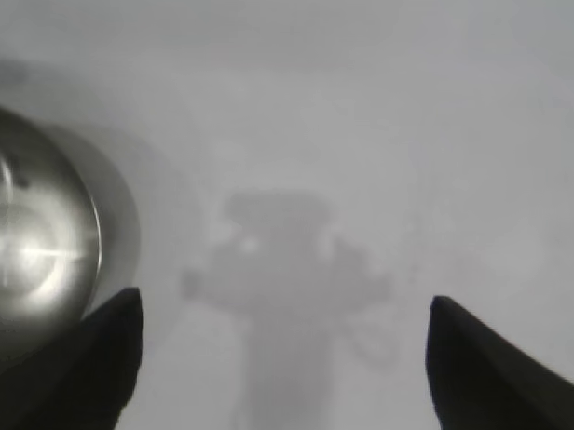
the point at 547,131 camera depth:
43.5 centimeters
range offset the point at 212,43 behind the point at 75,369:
35.8 centimeters
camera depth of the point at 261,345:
41.1 centimeters
